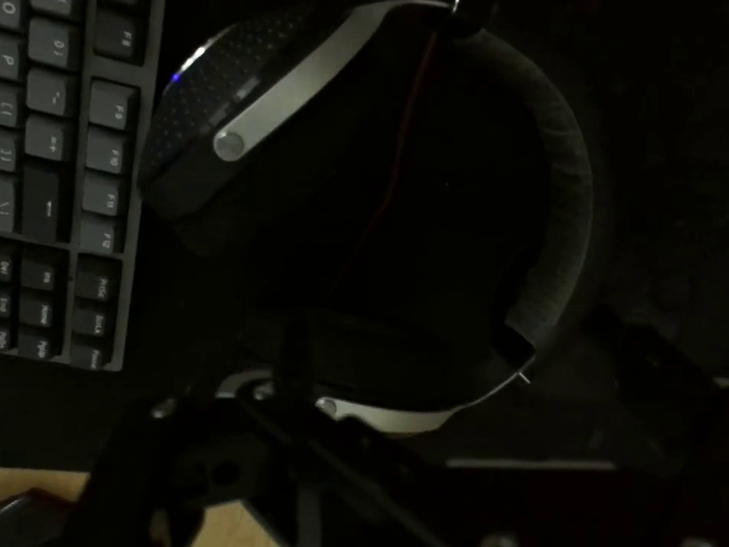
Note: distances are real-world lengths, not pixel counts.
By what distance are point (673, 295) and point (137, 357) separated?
0.33m

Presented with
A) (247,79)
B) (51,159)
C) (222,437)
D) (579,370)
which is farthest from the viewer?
(579,370)

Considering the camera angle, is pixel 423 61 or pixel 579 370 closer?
pixel 423 61

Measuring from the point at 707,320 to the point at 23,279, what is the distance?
40.0 cm

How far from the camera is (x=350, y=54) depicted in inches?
7.06

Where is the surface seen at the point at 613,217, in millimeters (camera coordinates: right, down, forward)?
(119, -27, 265)

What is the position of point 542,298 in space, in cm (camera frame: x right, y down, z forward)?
(9.2, 1.3, 28.7)

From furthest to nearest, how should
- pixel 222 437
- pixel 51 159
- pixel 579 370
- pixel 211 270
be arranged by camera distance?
pixel 579 370, pixel 211 270, pixel 51 159, pixel 222 437

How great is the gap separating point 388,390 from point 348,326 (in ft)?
0.11

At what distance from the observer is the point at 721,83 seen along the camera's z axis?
12.03 inches

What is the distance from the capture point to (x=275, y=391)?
0.381 ft

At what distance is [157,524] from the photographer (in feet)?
0.27

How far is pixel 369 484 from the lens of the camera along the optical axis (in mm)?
82

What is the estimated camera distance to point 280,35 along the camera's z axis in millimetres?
178

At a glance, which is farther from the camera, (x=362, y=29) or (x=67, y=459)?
(x=67, y=459)

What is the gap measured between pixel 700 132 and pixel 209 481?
0.33m

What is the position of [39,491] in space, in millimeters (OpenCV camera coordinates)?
(-198, 133, 342)

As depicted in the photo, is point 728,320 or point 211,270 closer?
point 211,270

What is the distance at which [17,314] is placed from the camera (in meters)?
0.27

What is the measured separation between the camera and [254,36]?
180 millimetres

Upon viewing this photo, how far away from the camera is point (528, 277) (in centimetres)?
30.1

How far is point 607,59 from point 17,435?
389mm

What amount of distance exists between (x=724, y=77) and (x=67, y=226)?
0.34 metres
